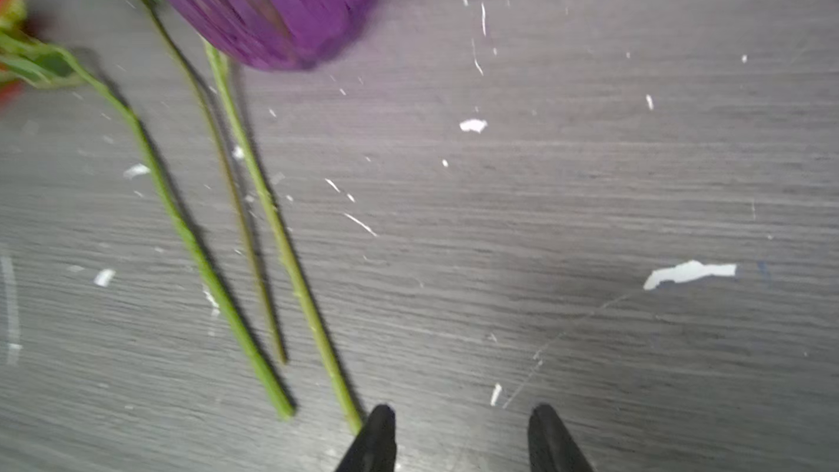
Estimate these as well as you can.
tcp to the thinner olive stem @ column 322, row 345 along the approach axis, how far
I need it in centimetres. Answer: 7.7 centimetres
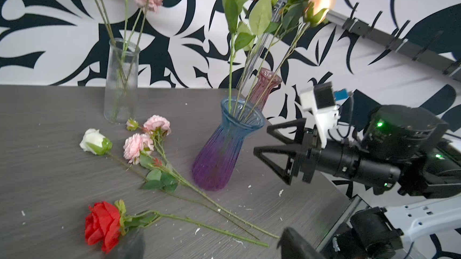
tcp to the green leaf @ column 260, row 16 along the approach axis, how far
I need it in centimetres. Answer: 35.7 centimetres
